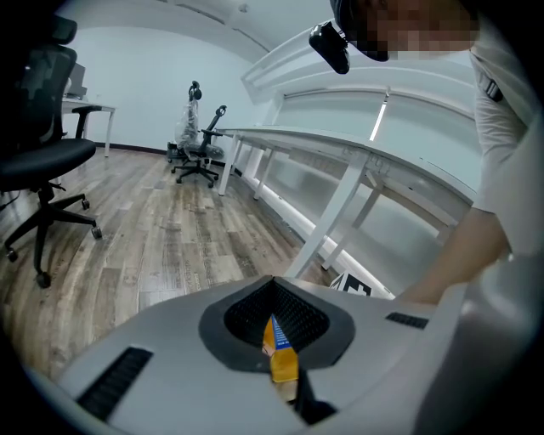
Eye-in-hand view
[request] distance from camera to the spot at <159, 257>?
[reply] about 50cm
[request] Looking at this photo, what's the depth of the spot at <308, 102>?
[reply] about 149cm
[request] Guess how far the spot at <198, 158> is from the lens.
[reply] about 132cm
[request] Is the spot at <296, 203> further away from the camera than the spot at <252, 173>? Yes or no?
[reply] no
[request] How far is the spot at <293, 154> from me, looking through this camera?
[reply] about 108cm
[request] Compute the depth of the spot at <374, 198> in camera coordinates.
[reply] about 70cm
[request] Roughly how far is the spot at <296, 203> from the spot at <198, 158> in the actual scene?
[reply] about 133cm
